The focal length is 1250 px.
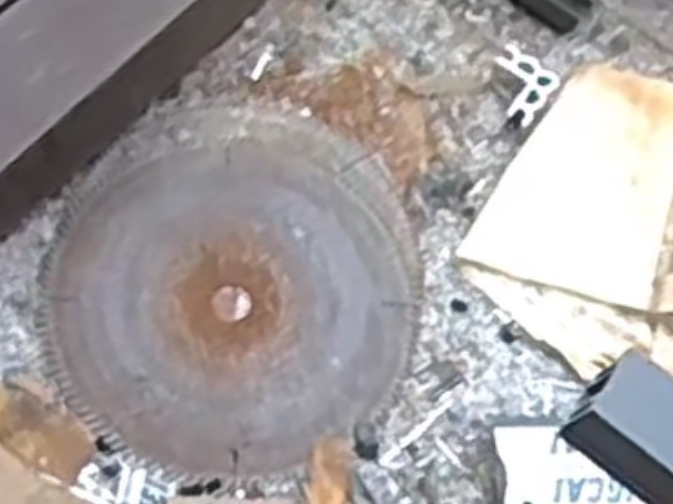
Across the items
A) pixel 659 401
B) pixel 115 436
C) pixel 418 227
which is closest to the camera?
pixel 659 401

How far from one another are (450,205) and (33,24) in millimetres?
304

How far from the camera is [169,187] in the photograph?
836mm

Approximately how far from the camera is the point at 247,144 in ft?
2.81

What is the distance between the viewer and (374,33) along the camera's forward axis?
36.12 inches

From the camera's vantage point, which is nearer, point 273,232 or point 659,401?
point 659,401

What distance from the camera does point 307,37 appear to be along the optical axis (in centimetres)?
90.8

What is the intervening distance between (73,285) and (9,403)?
0.09m

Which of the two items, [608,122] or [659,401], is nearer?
[659,401]

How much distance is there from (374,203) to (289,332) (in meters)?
0.12

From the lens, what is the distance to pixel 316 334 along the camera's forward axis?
0.81 metres

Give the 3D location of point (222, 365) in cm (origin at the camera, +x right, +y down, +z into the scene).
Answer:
(-7.3, 7.2, 78.8)

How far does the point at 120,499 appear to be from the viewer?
74.2 centimetres

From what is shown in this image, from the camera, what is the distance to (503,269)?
0.84m

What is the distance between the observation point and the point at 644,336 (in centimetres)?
82.6

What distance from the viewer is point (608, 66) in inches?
35.72

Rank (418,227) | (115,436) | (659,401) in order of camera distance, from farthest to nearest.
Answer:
(418,227), (115,436), (659,401)

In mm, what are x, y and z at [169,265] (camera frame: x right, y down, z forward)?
(-109, 9, 812)

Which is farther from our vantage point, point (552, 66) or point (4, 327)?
point (552, 66)

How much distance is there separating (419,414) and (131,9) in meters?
0.32

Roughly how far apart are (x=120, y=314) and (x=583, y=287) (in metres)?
0.30

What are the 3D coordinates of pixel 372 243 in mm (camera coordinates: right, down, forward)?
(24, -5, 841)

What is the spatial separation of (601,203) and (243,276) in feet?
0.81
